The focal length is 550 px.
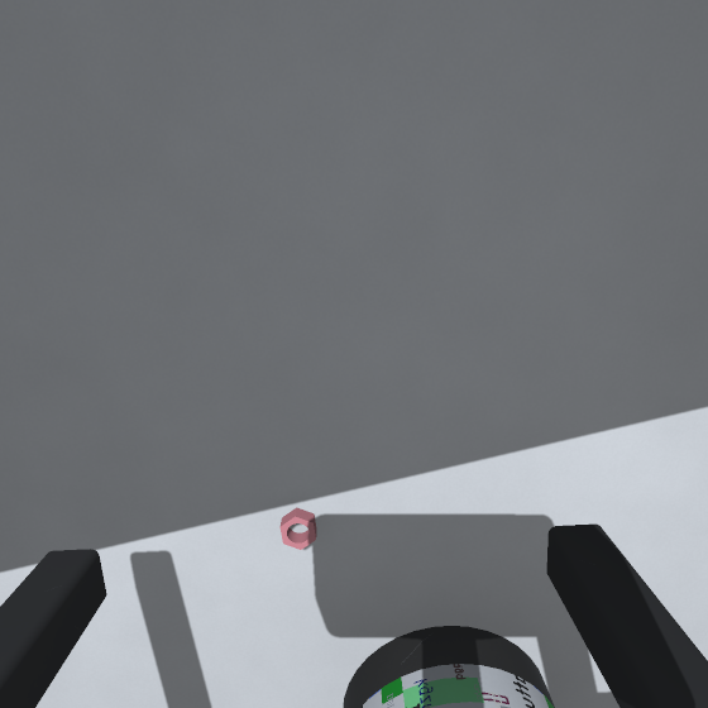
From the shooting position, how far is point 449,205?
0.456 feet

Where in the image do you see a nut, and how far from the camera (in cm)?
(297,537), 16.1 cm

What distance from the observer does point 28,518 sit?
161mm

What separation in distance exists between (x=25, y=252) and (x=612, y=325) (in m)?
0.155

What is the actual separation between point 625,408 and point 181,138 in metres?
0.138

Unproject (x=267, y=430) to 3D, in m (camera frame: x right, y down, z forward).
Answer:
(-0.024, 0.021, 0.155)

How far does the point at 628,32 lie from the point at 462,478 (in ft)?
0.395

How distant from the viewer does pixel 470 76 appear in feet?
0.430

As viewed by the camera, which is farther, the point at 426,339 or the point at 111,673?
the point at 111,673

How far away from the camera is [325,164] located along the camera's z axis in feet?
0.446

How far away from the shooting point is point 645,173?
0.138 metres

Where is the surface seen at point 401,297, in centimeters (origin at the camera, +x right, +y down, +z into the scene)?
(1.3, -1.5, 14.5)

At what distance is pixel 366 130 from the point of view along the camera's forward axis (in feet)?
0.440

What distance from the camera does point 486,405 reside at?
154 millimetres

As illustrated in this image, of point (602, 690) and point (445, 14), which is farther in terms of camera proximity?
point (602, 690)

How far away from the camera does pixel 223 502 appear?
161 millimetres

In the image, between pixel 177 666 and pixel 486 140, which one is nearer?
pixel 486 140

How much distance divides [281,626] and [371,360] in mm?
91
